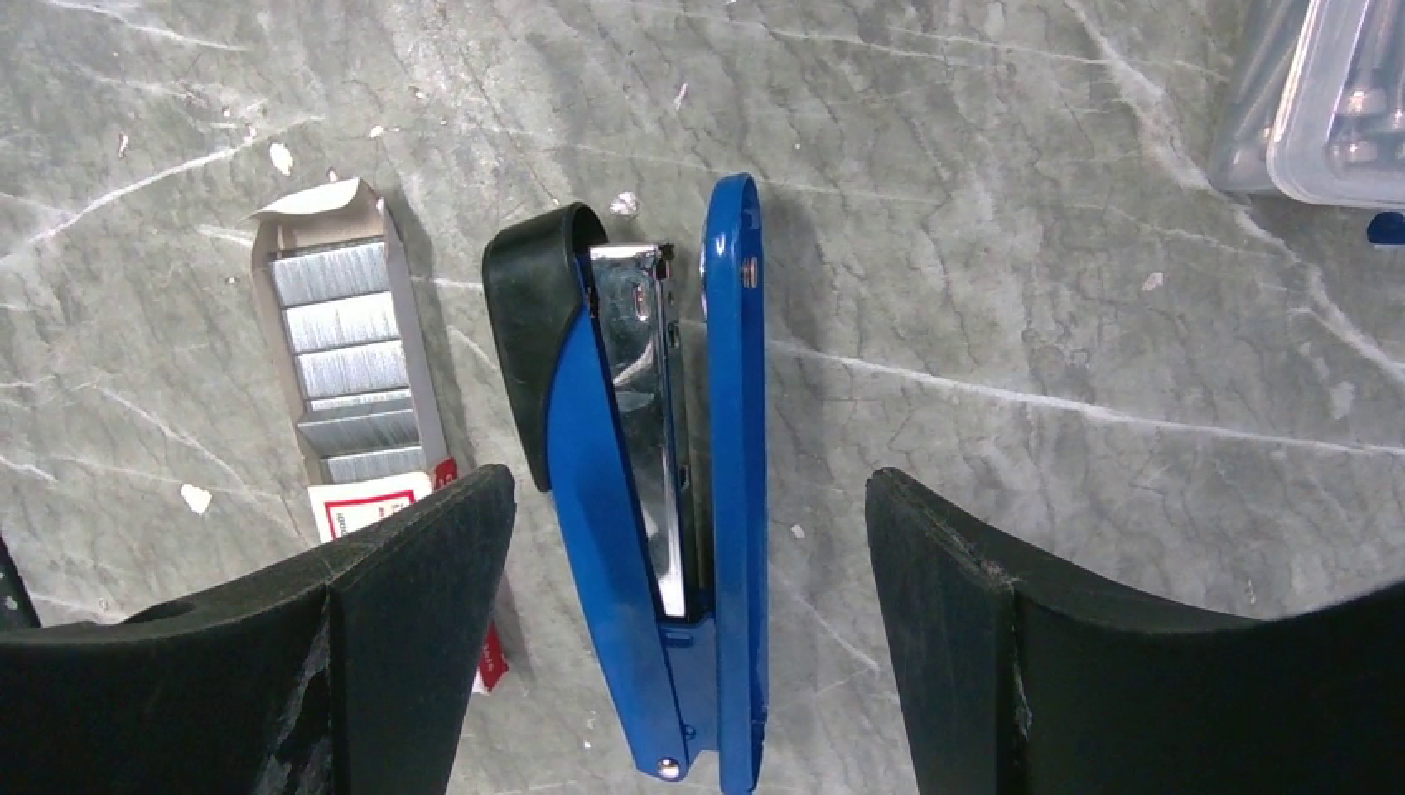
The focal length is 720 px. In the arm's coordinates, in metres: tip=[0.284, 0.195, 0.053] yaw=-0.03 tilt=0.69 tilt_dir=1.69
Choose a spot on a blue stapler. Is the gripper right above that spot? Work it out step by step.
Blue stapler: pixel (665, 555)
Spot straight below the gripper: (713, 435)
Offset right in the image ≈ -0.009 m
Offset up in the image ≈ -0.025 m
Image right, in the arm's axes = (cos(yaw), sin(yaw)) = (cos(-0.03), sin(-0.03)) = (1.000, -0.030)
Image up, in the arm's axes = (-sin(yaw), cos(yaw)) = (0.030, 1.000)
Move = offset right × image right + offset up × image up = -0.009 × (1.000, -0.030) + (-0.025) × (0.030, 1.000) = (-0.010, -0.025) m
Goal = tip + move = (0.284, 0.195) + (-0.010, -0.025) = (0.274, 0.170) m
Distance to move = √((-0.010)² + (-0.025)²) = 0.027 m
Lined up (within 0.02 m)? 0.027 ≥ 0.02, so no
